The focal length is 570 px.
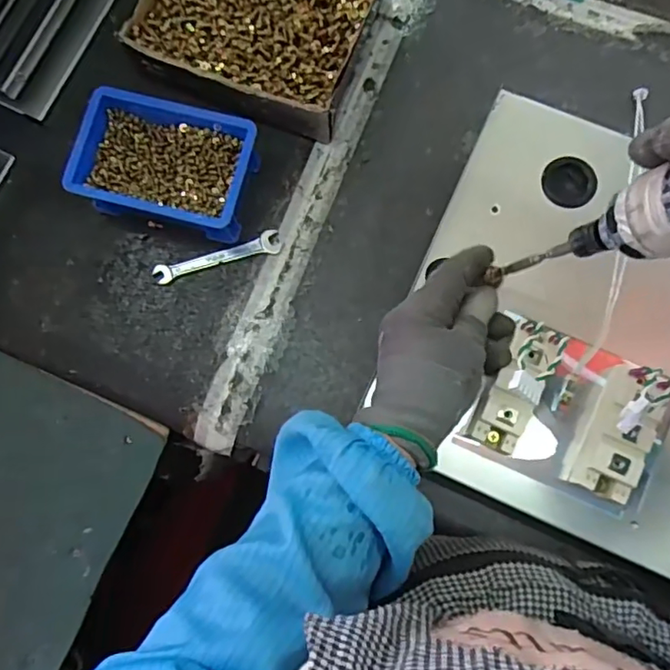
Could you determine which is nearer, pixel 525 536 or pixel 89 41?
pixel 525 536

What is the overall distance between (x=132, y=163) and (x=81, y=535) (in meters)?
0.334

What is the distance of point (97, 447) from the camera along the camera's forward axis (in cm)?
50.5

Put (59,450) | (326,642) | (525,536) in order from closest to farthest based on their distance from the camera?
(326,642), (525,536), (59,450)

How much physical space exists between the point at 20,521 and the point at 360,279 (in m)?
0.370

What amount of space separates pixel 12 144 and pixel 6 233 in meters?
0.088

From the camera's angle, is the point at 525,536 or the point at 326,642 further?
the point at 525,536

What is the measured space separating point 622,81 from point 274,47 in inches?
12.85

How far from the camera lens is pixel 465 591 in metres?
0.350

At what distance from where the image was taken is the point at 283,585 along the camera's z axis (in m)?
0.299

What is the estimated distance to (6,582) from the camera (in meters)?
0.491

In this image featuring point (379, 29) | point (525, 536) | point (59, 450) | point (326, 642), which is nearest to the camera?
point (326, 642)

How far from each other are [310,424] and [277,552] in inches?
2.96

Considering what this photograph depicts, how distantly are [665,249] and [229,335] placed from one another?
0.353 m

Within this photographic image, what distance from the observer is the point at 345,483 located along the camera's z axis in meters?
0.320

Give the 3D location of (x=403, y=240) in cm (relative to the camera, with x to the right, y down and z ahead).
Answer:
(6.3, -8.6, 51.8)

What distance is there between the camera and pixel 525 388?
13.67 inches

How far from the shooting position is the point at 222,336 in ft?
1.677

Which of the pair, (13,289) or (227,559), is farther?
(13,289)

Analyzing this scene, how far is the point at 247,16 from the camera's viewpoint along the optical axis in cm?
54.4

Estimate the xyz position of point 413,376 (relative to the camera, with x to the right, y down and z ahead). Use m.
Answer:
(0.050, 0.026, 0.362)

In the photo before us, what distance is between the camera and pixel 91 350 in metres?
0.517

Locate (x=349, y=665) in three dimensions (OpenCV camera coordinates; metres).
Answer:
(0.006, 0.123, 0.211)
